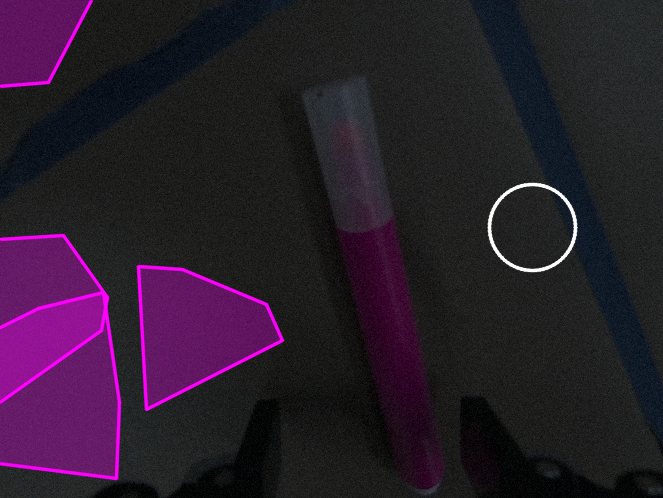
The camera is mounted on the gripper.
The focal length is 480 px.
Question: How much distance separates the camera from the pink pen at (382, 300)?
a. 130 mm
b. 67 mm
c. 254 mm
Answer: a. 130 mm

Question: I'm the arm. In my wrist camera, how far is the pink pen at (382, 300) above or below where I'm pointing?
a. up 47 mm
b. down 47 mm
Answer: a. up 47 mm

